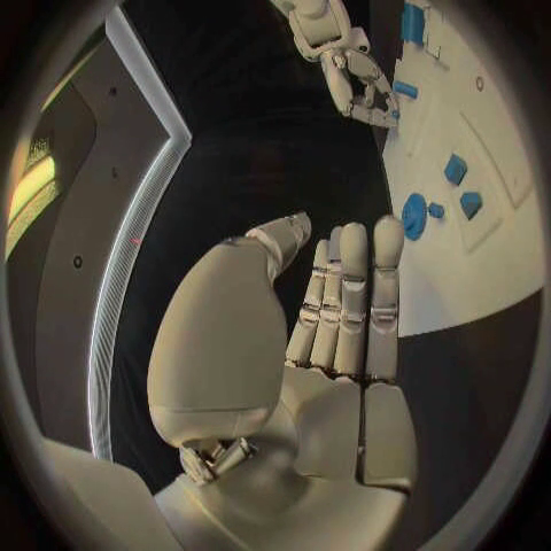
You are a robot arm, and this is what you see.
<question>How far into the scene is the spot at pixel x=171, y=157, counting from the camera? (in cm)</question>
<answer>roughly 106.1 centimetres</answer>
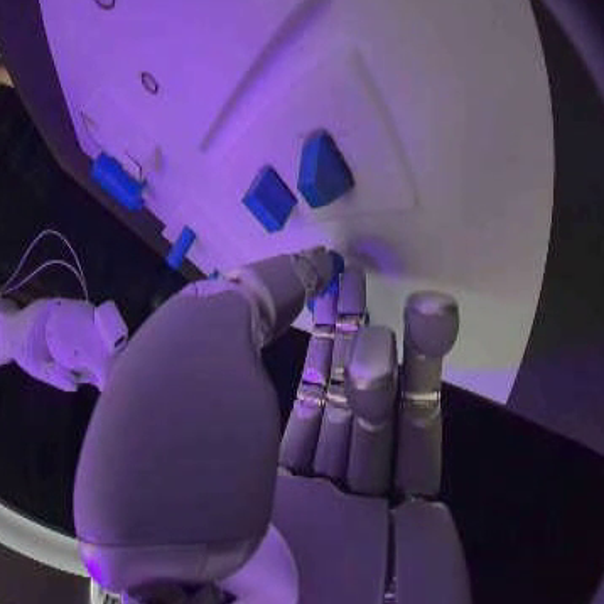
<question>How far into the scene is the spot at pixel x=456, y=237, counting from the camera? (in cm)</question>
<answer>roughly 8.4 centimetres</answer>
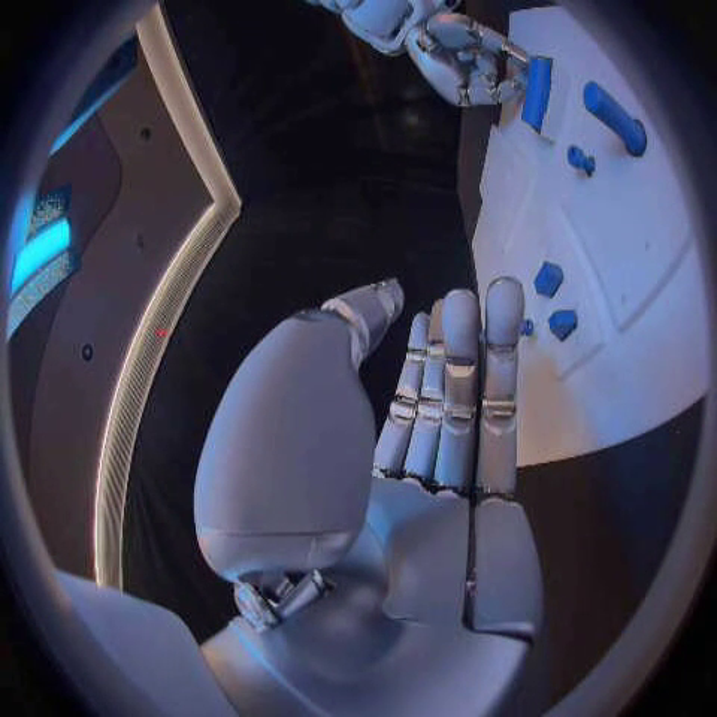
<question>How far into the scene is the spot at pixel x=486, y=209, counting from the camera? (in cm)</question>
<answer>roughly 28.9 centimetres</answer>
